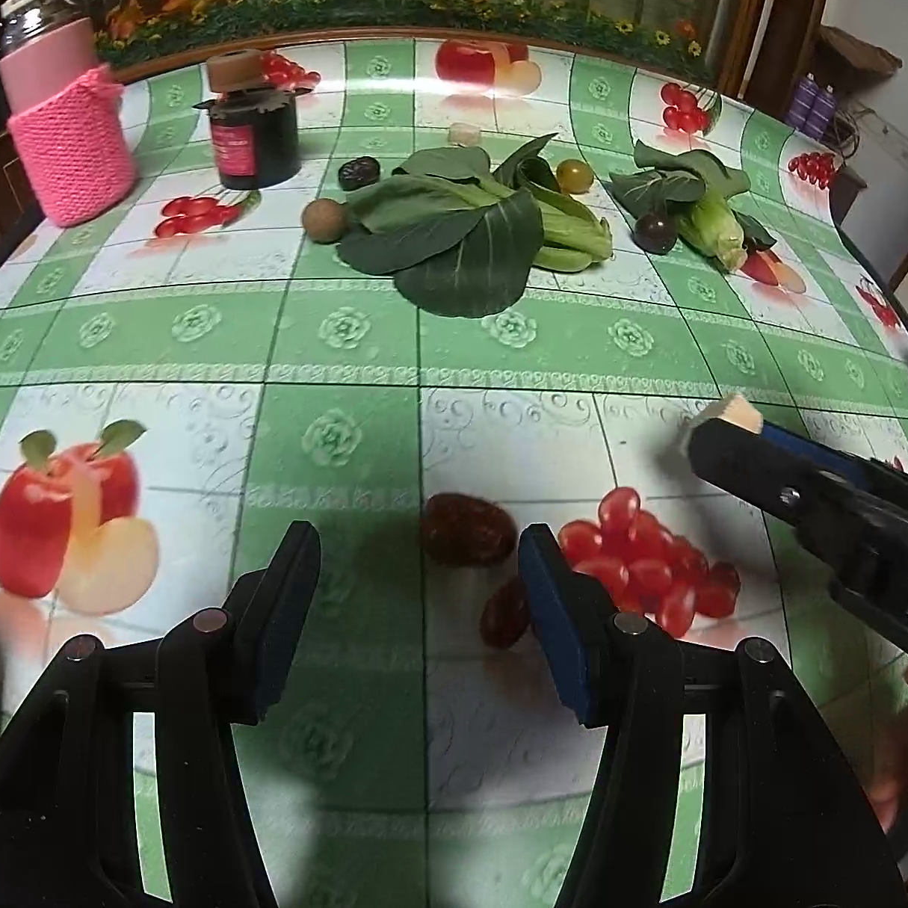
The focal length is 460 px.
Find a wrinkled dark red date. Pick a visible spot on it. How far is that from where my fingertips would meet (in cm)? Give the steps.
Where the fingertips would meet: at (417, 545), depth ≈ 13.1 cm
Wrinkled dark red date: at (466, 531), depth ≈ 12.7 cm
Forward = object depth − fingertip depth = 12.7 − 13.1 = -0.4 cm
Right of the fingertips ≈ 1.4 cm
Down from the fingertips ≈ -0.5 cm
Distance = √(forward² + right² + down²) = √((-0.4)² + 1.4² + (-0.5)²) = 1.5 cm
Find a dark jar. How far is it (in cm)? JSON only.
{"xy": [255, 123], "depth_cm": 21.7}
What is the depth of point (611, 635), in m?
0.07
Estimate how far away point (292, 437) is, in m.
0.15
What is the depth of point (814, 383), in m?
0.19
